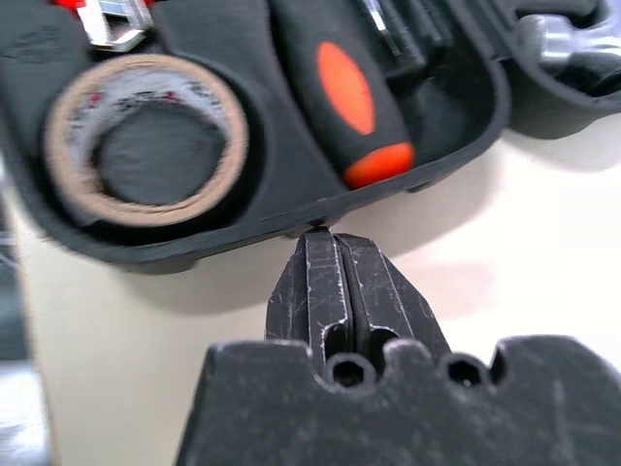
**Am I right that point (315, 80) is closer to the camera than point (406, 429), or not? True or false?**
False.

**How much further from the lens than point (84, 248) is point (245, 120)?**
Approx. 25 mm.

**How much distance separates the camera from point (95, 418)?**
Approx. 104 mm.

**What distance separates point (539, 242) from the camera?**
Approx. 138 mm.

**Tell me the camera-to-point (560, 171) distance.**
Approx. 147 mm.

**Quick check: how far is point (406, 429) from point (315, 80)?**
Approx. 105 mm.

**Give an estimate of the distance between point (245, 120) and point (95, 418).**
Approx. 93 mm.

